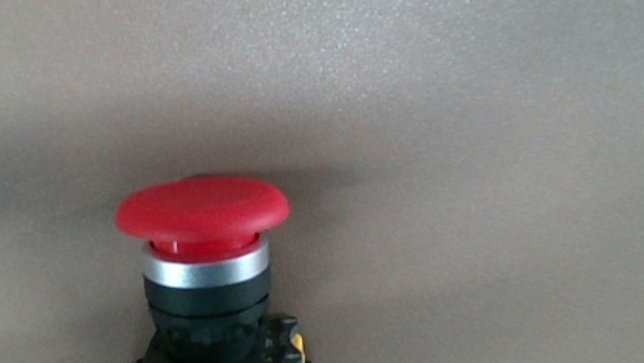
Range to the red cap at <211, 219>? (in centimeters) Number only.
12.2
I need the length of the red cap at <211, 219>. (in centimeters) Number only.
3.8
